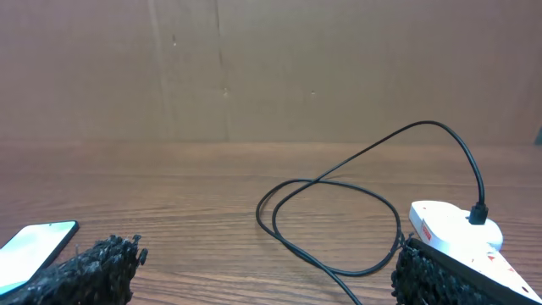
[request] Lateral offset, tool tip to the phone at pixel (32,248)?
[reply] Left 29.0 cm
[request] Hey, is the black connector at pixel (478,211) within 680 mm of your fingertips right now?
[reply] Yes
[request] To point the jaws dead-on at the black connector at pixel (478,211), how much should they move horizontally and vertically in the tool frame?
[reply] Right 23.0 cm; down 11.3 cm
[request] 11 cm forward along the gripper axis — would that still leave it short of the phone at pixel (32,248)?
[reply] Yes
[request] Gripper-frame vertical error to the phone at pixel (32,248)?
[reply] Down 17.5 cm
